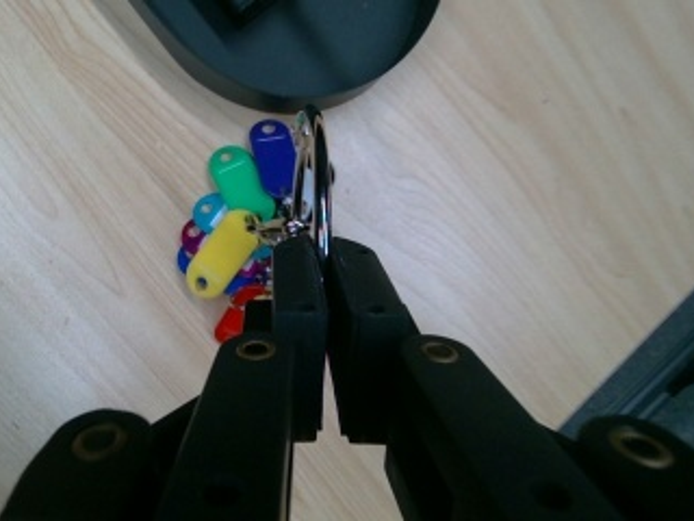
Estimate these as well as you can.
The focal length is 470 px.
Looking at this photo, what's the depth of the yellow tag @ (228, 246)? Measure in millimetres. Roughly 224 mm.
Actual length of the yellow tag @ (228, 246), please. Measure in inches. Roughly 1.7 in.
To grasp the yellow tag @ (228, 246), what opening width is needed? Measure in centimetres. Roughly 2.1 cm.
